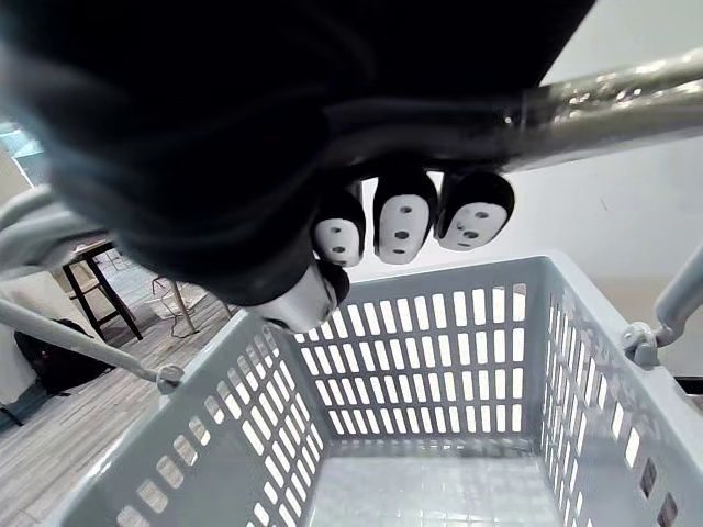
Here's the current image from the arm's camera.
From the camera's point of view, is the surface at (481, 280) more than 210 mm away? Yes
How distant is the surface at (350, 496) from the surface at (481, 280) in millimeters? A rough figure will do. 236 mm
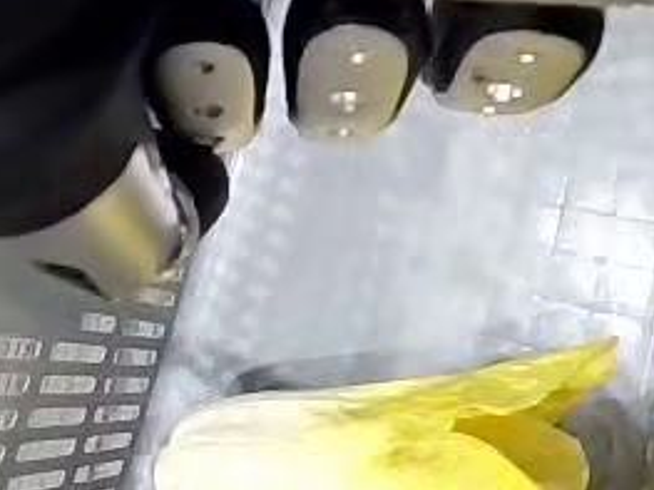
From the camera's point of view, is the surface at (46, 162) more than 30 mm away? Yes
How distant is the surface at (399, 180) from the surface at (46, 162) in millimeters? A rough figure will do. 310 mm
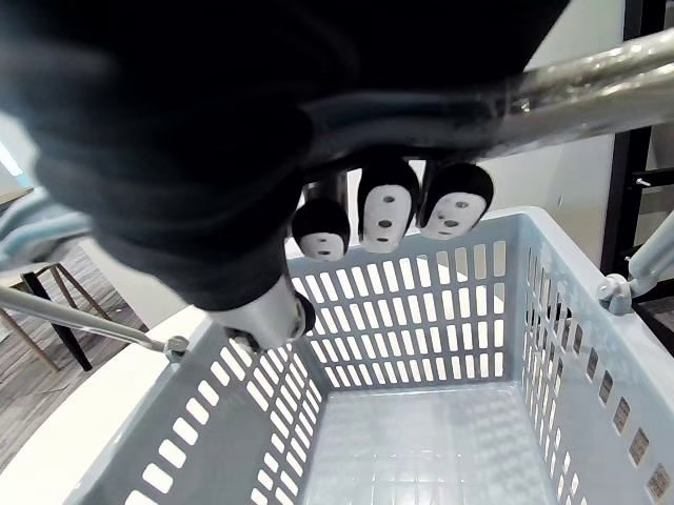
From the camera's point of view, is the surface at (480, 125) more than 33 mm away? Yes
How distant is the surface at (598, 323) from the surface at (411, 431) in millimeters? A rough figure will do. 246 mm
